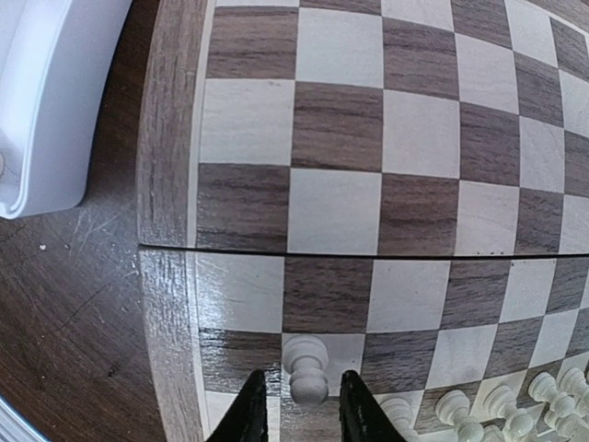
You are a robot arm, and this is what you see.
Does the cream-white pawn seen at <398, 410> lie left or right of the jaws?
right
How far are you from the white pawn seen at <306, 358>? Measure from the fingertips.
0.4in
